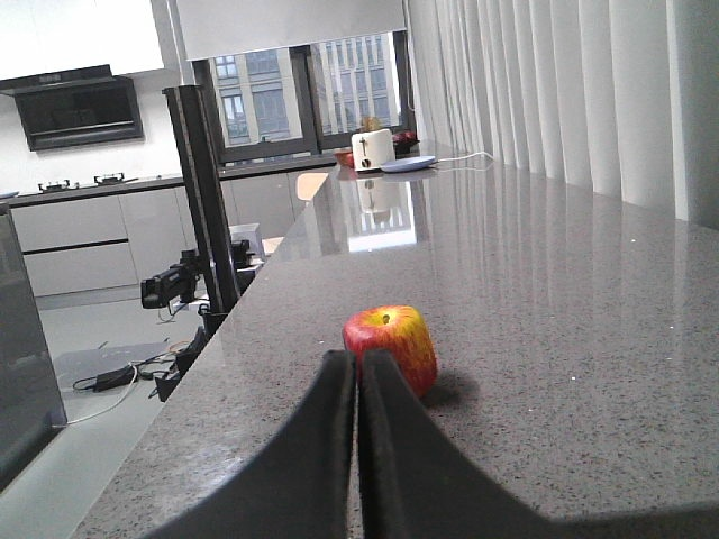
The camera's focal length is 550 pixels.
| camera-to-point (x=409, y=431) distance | 8.6cm |
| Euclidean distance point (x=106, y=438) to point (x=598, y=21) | 220.8cm |
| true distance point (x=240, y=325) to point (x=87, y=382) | 256.2cm |
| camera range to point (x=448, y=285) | 68.6cm |
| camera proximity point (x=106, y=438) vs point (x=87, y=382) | Point (x=106, y=438) |
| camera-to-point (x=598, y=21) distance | 102.2cm |
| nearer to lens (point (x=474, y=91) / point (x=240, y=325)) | Point (x=240, y=325) |
